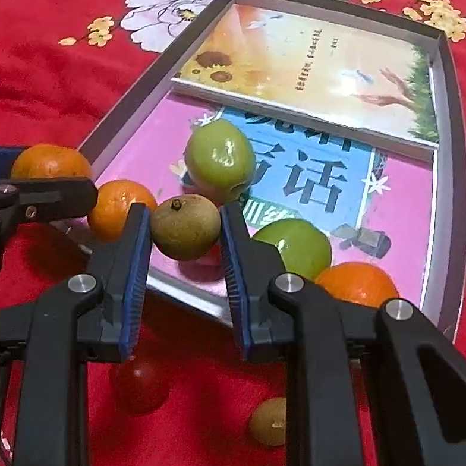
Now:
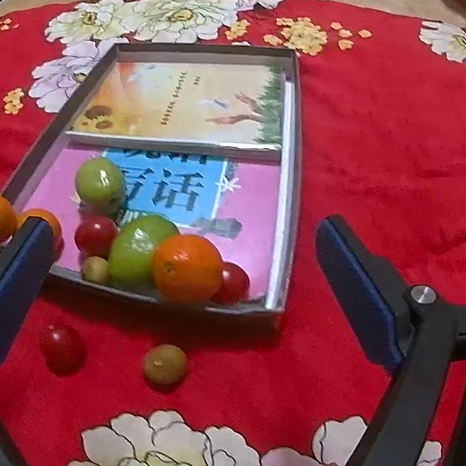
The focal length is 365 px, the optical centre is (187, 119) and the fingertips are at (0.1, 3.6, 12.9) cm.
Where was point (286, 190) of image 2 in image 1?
[444, 204]
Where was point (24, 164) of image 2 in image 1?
[113, 114]
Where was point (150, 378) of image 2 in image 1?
[259, 439]
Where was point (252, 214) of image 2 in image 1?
[403, 229]
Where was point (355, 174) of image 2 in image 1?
out of view
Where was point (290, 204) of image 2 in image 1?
[451, 224]
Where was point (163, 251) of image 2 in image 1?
[335, 272]
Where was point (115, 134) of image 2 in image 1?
[236, 92]
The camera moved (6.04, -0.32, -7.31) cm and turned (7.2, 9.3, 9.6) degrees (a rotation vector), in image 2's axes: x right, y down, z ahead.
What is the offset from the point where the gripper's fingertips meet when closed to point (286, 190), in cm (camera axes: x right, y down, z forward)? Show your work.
Same point in image 1: (444, 204)
Lens distortion: too large to triangulate
Depth ≈ 28.3 cm
Right of the camera ≈ 8.0 cm
Down from the camera ≈ 5.8 cm
Offset = (right, down, depth) - fingertips = (8.0, 5.8, 28.3) - (0.1, 3.6, 12.9) = (7.9, 2.2, 15.4) cm
Is that point where the fingertips would close? no
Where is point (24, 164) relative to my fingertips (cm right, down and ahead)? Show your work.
Same point in image 1: (113, 114)
Lens distortion: too large to triangulate
Depth ≈ 29.7 cm
Right of the camera ≈ -14.4 cm
Down from the camera ≈ 4.0 cm
Offset = (right, down, depth) - fingertips = (-14.4, 4.0, 29.7) - (0.1, 3.6, 12.9) = (-14.5, 0.4, 16.8) cm
Is that point where the fingertips would close? no
